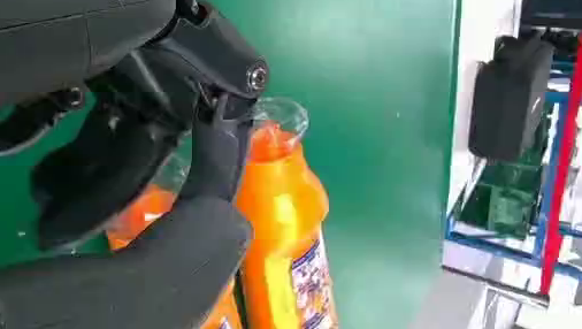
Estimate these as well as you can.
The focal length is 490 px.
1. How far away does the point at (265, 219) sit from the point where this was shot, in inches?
15.0 in.
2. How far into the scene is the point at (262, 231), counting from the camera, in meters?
0.384 m.
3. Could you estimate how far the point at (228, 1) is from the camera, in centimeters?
34.0 cm.
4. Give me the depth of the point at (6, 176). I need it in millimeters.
234 mm.
